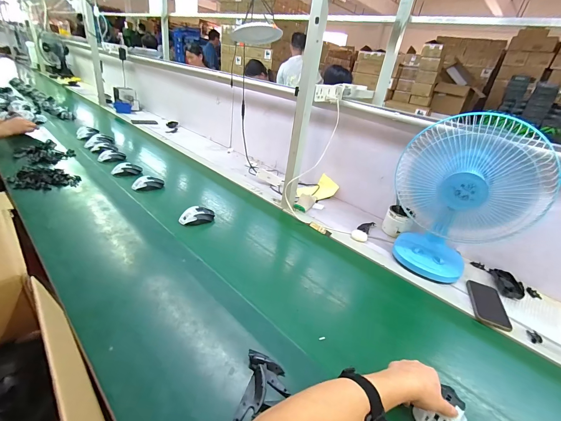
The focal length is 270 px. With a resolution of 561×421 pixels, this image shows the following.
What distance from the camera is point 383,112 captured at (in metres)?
0.97

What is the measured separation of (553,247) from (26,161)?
6.364 ft

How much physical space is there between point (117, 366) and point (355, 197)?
0.98 m

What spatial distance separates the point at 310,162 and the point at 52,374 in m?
1.04

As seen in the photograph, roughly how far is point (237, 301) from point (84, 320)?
0.31 metres

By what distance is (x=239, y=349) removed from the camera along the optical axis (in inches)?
20.89

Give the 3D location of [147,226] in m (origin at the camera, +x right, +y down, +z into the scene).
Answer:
(-0.425, 0.051, 0.868)

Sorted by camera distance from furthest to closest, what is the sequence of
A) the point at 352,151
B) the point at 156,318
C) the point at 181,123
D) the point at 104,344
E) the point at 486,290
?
1. the point at 181,123
2. the point at 352,151
3. the point at 486,290
4. the point at 156,318
5. the point at 104,344

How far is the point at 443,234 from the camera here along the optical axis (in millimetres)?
755

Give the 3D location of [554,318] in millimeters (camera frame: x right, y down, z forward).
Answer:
(715, 281, 711)

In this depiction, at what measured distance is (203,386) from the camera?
46.4 cm

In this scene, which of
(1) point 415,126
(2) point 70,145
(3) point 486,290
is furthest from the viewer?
(2) point 70,145

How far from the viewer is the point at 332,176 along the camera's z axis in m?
1.22

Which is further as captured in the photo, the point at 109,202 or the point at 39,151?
the point at 39,151

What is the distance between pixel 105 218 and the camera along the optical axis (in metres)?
0.87

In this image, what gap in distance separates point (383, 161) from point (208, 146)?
988mm

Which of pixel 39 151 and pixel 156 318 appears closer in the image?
pixel 156 318

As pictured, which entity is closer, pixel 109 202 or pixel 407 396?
pixel 407 396

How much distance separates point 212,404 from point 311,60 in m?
0.89

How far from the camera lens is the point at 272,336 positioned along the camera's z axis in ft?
1.85

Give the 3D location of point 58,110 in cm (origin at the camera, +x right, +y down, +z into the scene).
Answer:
(-144.1, -64.5, 176.7)

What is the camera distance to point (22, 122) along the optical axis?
1.26m

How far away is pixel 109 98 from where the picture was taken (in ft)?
7.39
